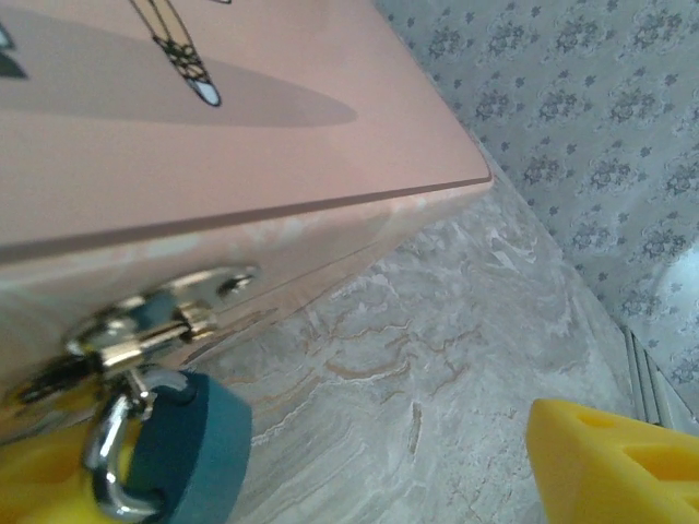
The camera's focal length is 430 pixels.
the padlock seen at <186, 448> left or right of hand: Left
